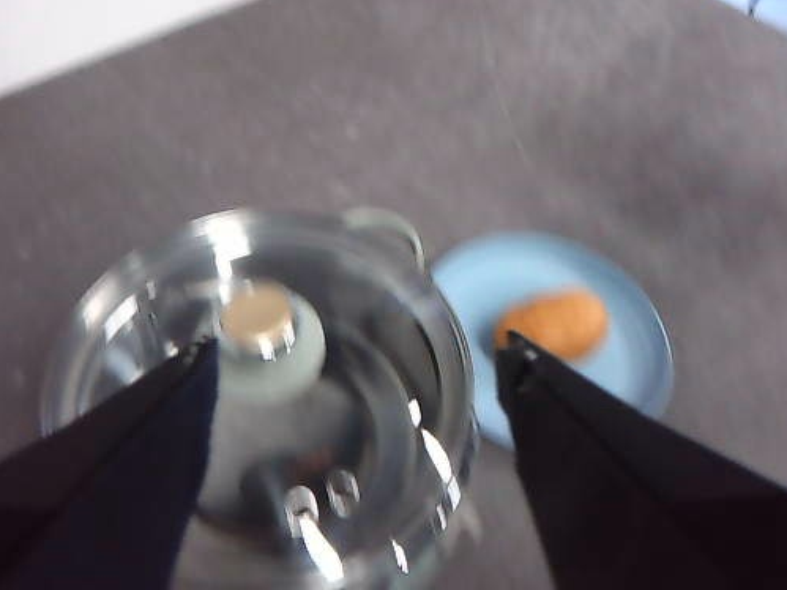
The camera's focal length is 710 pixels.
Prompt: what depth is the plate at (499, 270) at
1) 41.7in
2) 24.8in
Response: 2) 24.8in

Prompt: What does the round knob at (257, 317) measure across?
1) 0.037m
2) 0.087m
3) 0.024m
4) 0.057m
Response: 1) 0.037m

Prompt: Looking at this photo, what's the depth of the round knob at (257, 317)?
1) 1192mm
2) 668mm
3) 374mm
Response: 3) 374mm

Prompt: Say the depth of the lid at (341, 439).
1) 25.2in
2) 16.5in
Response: 2) 16.5in

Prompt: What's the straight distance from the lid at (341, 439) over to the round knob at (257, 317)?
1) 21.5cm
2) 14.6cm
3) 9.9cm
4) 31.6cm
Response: 3) 9.9cm

